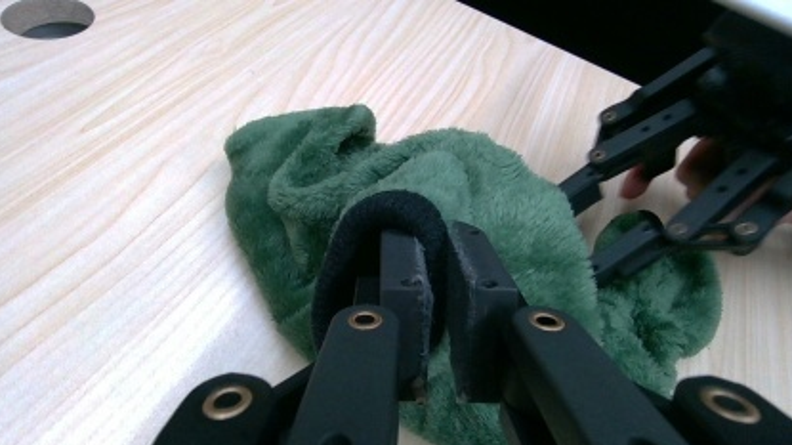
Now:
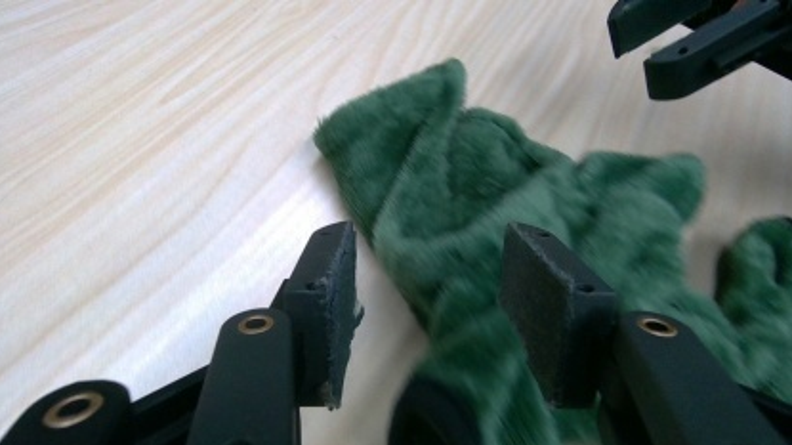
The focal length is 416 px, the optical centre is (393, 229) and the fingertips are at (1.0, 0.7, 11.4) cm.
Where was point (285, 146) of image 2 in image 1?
[200, 166]
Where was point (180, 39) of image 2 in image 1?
[104, 76]
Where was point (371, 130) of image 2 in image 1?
[273, 133]
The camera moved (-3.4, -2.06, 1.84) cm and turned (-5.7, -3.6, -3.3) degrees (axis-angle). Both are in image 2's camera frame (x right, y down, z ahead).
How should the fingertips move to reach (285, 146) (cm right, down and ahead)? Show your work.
Match in image 1: (200, 166)
Lens distortion: small
With the camera's turn undone = (200, 166) rotated by (5.7, 3.6, 3.3) degrees = (232, 115)
Shift in x = 232 - 285 = -53 px
Pixels from centre = 232 - 393 = -161 px
Depth = (focal length * move right - pixels from centre * move ahead) / shift = (416 * (-3.4) - (-161) * 1.84) / (-53) = (-1414.4 - (-296.24)) / (-53) = -1118.16 / (-53) = 21.1 cm
Right of the camera = (x - centre x) * depth / focal length = (285 - 393) * 21.1 / 416 = -5.5 cm
Down from the camera = (y - centre y) * depth / focal length = (146 - 229) * 21.1 / 416 = -4.2 cm
Offset = (right, down, depth) - fingertips = (-5.5, -4.2, 21.1) - (1.0, 0.7, 11.4) = (-6.5, -4.9, 9.7) cm
Is that point where the fingertips would close? no
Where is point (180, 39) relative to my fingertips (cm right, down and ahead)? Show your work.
Match in image 1: (104, 76)
Lens distortion: small
With the camera's turn undone = (104, 76) rotated by (5.7, 3.6, 3.3) degrees = (140, 18)
Shift in x = 140 - 180 = -40 px
Pixels from centre = 140 - 393 = -253 px
Depth = (focal length * move right - pixels from centre * move ahead) / shift = (416 * (-3.4) - (-253) * 1.84) / (-40) = (-1414.4 - (-465.52)) / (-40) = -948.88 / (-40) = 23.7 cm
Right of the camera ~ -12.3 cm
Down from the camera ~ -10.9 cm
Offset = (right, down, depth) - fingertips = (-12.3, -10.9, 23.7) - (1.0, 0.7, 11.4) = (-13.3, -11.6, 12.3) cm
Is that point where the fingertips would close? no
